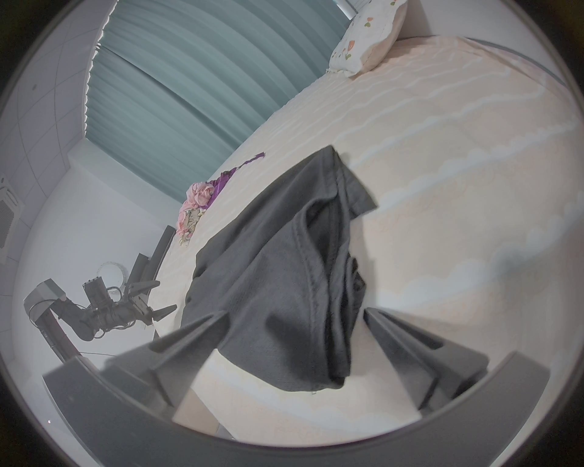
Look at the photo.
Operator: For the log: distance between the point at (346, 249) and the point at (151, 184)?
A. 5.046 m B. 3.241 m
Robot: B
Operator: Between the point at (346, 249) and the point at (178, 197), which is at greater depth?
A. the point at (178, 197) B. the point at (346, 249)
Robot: A
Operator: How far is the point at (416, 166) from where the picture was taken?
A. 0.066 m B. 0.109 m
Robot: B
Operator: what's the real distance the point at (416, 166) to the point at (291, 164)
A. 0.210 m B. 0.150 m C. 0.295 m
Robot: A
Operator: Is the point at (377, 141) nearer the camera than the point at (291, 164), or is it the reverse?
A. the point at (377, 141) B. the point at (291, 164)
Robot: A
